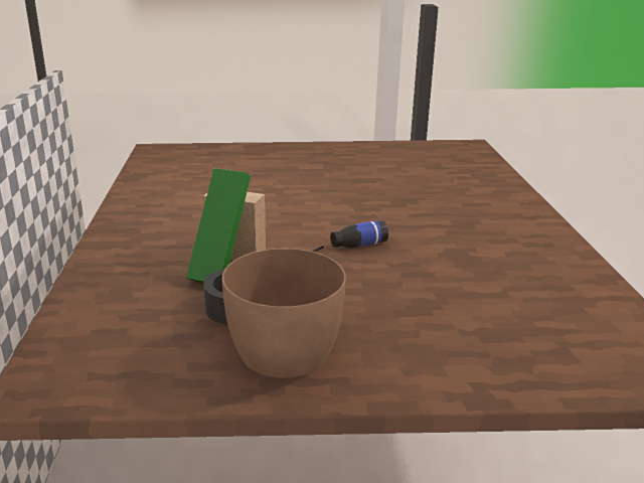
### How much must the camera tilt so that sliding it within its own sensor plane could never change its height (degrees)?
65

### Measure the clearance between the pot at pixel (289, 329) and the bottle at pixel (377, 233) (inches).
10

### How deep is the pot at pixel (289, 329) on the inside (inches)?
5

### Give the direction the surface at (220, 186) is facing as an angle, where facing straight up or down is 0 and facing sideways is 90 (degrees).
51

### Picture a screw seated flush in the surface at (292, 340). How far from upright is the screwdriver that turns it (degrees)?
84

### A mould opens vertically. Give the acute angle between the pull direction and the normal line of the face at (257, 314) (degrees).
89

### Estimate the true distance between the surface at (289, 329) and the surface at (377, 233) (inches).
18

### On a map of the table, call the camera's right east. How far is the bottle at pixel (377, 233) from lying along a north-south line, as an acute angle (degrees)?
65

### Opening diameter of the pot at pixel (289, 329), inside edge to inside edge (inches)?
7

